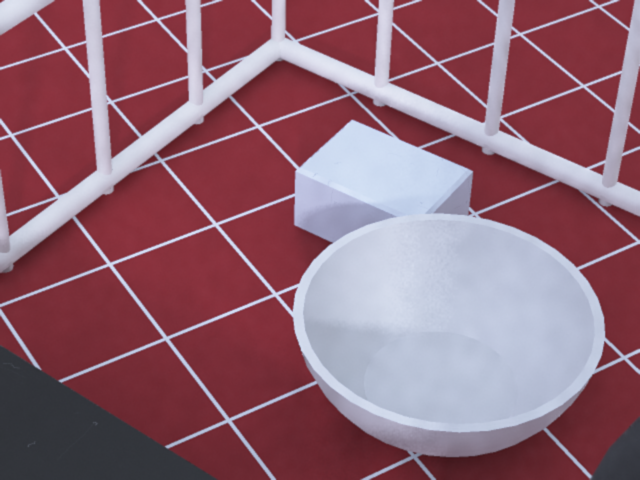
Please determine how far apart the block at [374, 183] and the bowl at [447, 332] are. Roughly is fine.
56 millimeters
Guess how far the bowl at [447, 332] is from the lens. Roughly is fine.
513 millimeters
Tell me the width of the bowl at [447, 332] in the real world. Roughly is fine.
90 millimeters
